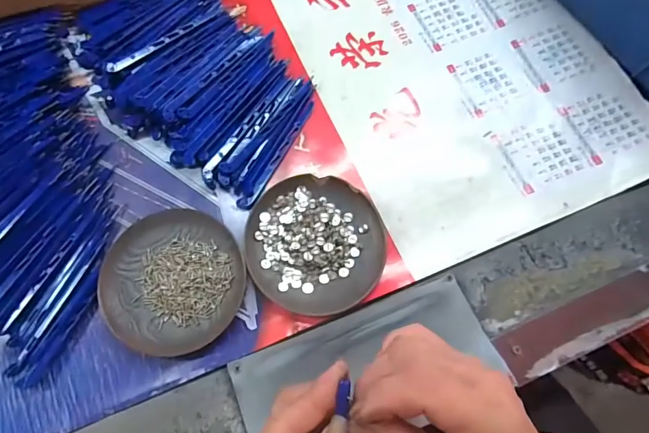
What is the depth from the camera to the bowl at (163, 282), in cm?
35.3
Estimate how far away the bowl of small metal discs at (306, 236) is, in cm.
35.7
